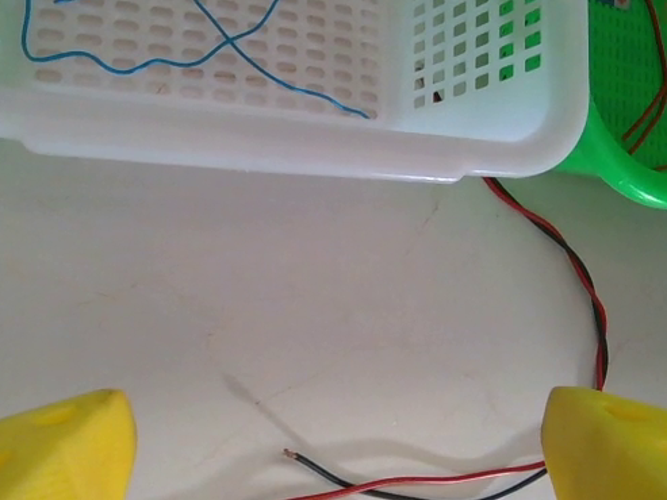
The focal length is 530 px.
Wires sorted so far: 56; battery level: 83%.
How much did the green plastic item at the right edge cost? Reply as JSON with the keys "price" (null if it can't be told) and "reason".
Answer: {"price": null, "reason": "The photo can't show what it cost."}
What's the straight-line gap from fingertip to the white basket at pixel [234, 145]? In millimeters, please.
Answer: Around 95 mm, I'd say.
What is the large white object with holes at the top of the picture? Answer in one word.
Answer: Basket
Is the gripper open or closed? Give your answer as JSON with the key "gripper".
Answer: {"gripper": "open"}
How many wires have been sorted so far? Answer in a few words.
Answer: 56 wires
